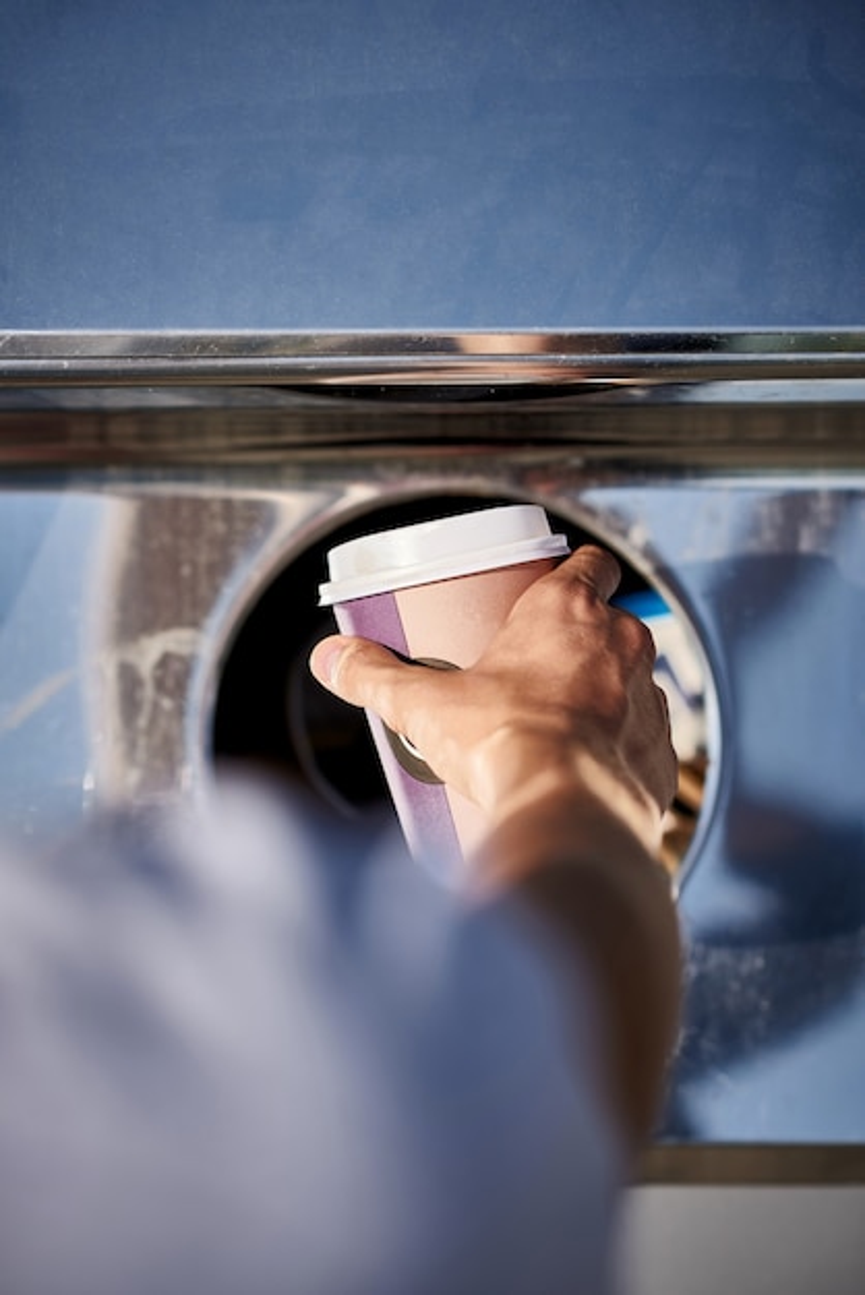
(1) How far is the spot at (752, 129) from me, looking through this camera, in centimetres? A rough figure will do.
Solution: 56
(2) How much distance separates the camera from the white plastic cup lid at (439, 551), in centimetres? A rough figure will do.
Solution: 60
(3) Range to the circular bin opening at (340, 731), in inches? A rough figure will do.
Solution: 30
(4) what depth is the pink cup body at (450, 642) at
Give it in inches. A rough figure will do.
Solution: 24
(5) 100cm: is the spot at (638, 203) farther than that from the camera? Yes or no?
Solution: no
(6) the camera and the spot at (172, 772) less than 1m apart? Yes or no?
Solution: yes
